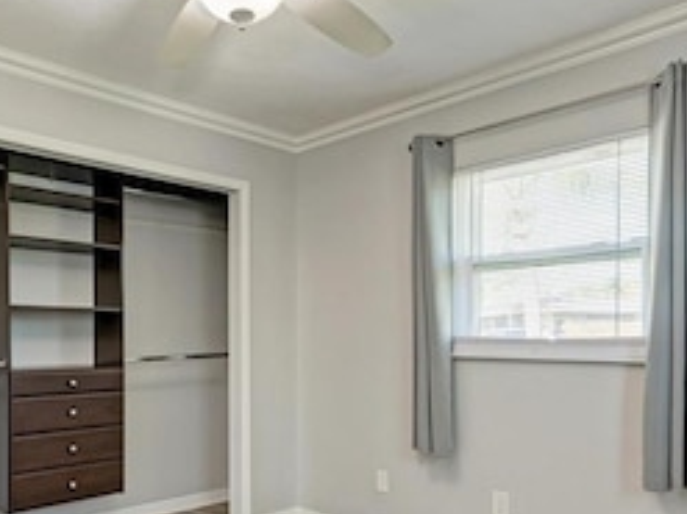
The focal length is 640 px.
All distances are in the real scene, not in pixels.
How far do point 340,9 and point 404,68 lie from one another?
1.26 meters

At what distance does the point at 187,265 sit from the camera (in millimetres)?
4279

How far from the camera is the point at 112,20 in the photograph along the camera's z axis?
260 centimetres

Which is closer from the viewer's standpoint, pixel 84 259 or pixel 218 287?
pixel 84 259

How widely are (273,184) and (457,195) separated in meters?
1.23

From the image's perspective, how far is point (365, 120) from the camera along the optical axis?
3.84 metres

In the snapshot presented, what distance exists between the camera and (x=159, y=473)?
3988 mm

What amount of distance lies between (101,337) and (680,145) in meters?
3.04

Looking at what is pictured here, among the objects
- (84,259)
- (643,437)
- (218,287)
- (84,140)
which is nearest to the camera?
(643,437)

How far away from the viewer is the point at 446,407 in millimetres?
3240

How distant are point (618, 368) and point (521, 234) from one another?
2.51ft

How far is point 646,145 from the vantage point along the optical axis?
2826 millimetres

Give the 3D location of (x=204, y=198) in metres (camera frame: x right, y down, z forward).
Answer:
(-0.97, -0.36, 4.27)

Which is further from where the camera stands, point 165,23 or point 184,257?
point 184,257

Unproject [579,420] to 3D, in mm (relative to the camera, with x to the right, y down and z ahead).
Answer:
(1008, 746, 2875)

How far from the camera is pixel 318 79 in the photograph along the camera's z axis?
3.29 metres

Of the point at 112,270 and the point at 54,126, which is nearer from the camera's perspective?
the point at 54,126

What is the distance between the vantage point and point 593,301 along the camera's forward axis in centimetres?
291

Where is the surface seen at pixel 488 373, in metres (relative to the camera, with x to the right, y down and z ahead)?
(0.68, 0.60, 3.19)

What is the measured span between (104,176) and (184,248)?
88cm

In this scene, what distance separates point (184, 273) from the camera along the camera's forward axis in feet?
14.0

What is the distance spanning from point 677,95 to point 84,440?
3148 mm

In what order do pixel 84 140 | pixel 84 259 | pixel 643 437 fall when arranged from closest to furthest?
1. pixel 643 437
2. pixel 84 140
3. pixel 84 259
